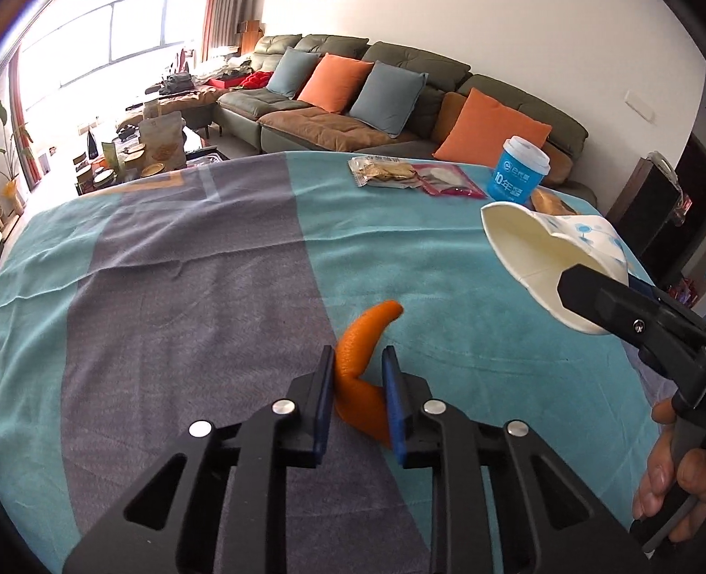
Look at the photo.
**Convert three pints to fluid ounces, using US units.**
48 fluid ounces

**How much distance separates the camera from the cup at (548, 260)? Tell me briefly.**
9.9 cm from the camera.

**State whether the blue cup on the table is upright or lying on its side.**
The blue cup is standing upright.

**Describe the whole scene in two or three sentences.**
A dark gripper holds a curved orange object above a table covered with a teal and grey striped cloth, while a hand at the right works another tool that grips a pale, cup-like object. A blue cup with a white lid and some small packets sit at the far side of the table. Behind them are a long sofa with orange and blue-grey cushions and a cluttered low table near a bright window.

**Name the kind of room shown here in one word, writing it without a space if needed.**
Livingroom

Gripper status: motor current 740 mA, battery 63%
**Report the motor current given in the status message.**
740 mA

